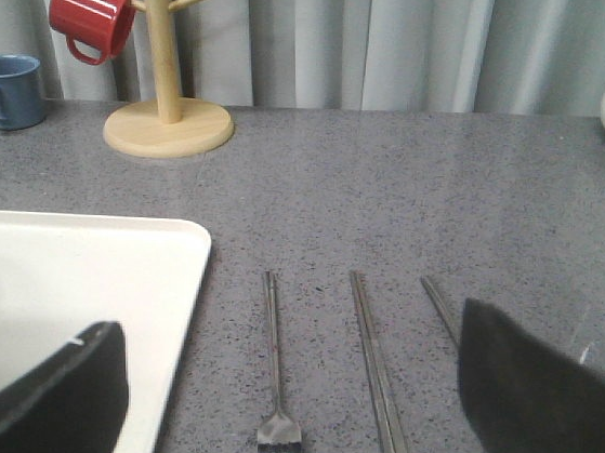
Input: Camera distance of point (10, 125) (inches)? Tell me briefly.
Output: 23.7 in or so.
Input: Is point (71, 97) more than 59 in from where the picture was taken? (Y/N)
Output: N.
Input: I'd like to know which is nearer the camera: point (159, 253) or point (508, 401). Tell me briefly.
Output: Pretty sure it's point (508, 401).
Input: Point (106, 12) — depth (inches)? Tell me briefly.
Output: I'd say 20.2 in.
Input: Which is nearer to the camera, would you say: point (404, 249) or point (349, 400)? Tell me briefly.
Output: Point (349, 400).
Input: From point (404, 249), how far is point (106, 12) (inches)? Tell me briefly.
Output: About 14.4 in.
